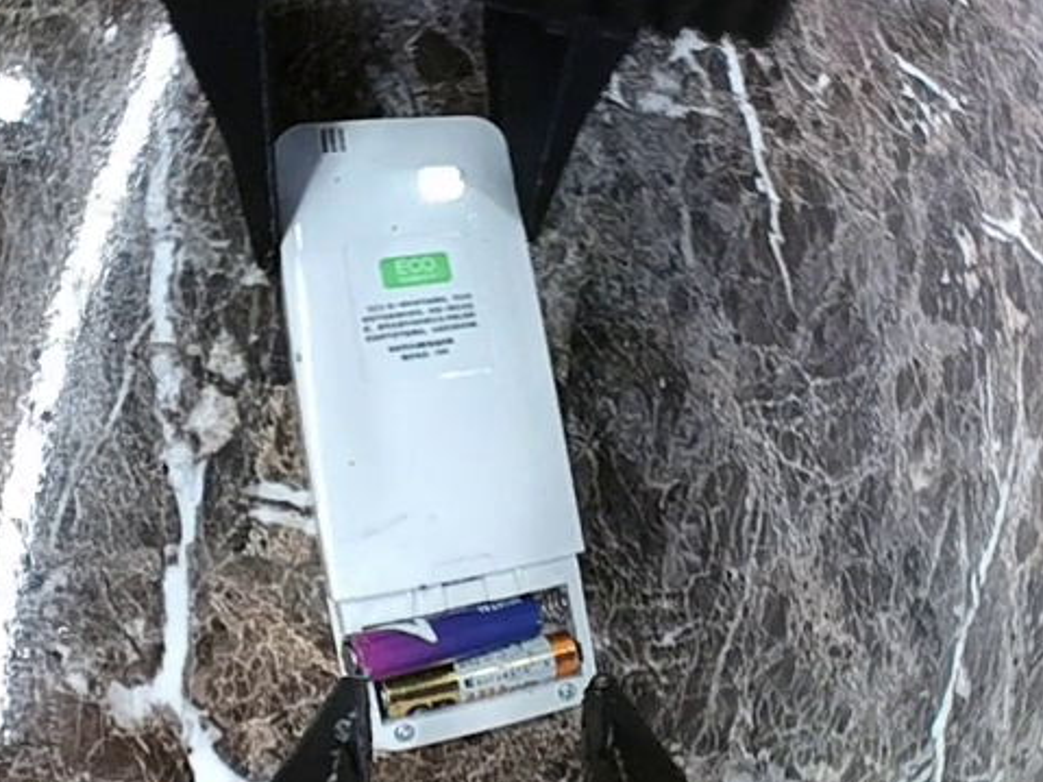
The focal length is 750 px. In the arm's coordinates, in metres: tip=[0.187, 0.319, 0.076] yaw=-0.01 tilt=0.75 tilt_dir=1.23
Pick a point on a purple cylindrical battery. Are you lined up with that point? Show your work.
Purple cylindrical battery: at (390, 652)
Going straight down, the gripper lands at: (410, 651)
Gap right in the image ≈ -0.004 m
Gap up in the image ≈ 0.001 m
Image right, in the arm's axes = (cos(yaw), sin(yaw)) = (cos(-0.01), sin(-0.01)) = (1.000, -0.010)
Image up, in the arm's axes = (-sin(yaw), cos(yaw)) = (0.010, 1.000)
Move = gap right * image right + gap up * image up = -0.004 * (1.000, -0.010) + 0.001 * (0.010, 1.000) = (-0.004, 0.001) m
Goal = tip + move = (0.187, 0.319) + (-0.004, 0.001) = (0.183, 0.320) m
Length of the move = sqrt((-0.004)^2 + 0.001^2) = 0.004 m
Lined up (within 0.02 m)? 0.004 < 0.02, so yes
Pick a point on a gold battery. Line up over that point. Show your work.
Gold battery: at (549, 658)
Going straight down, the gripper lands at: (410, 651)
Gap right in the image ≈ 0.031 m
Gap up in the image ≈ -0.004 m
Image right, in the arm's axes = (cos(yaw), sin(yaw)) = (cos(-0.01), sin(-0.01)) = (1.000, -0.010)
Image up, in the arm's axes = (-sin(yaw), cos(yaw)) = (0.010, 1.000)
Move = gap right * image right + gap up * image up = 0.031 * (1.000, -0.010) + (-0.004) * (0.010, 1.000) = (0.031, -0.004) m
Goal = tip + move = (0.187, 0.319) + (0.031, -0.004) = (0.218, 0.315) m
Length of the move = sqrt(0.031^2 + (-0.004)^2) = 0.031 m
Lined up to begin with (within 0.02 m)? 0.031 >= 0.02, so no
